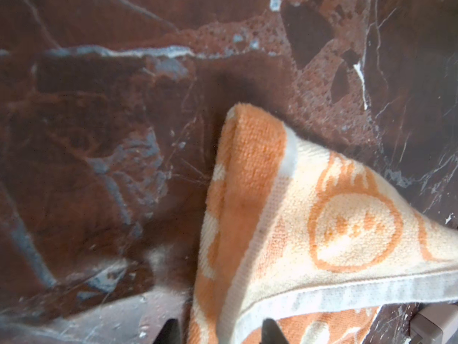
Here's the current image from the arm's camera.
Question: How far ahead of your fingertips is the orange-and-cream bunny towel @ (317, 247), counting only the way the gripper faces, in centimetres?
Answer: 3.3 cm in the pointing direction.

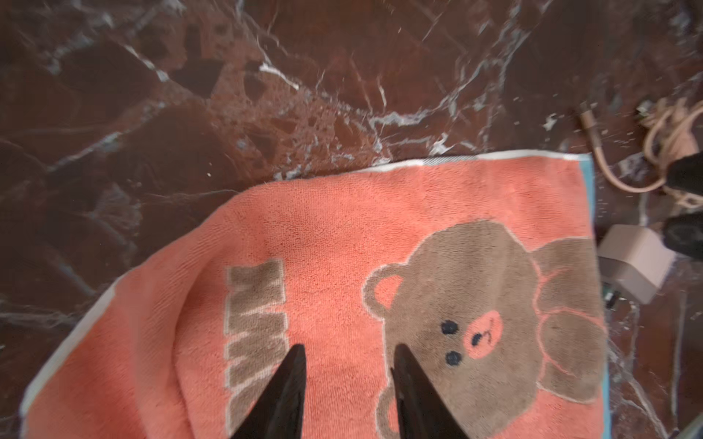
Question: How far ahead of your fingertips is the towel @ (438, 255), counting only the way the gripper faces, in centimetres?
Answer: 9.4 cm in the pointing direction.

